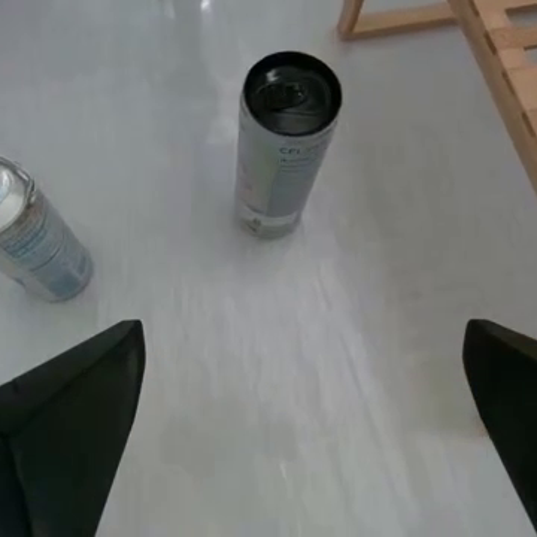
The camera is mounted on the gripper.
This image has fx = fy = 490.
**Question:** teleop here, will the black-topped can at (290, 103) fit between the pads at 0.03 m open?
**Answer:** Nope.

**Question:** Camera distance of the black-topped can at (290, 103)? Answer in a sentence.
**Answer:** The z-distance from the camera to the black-topped can at (290, 103) is 26.7 cm.

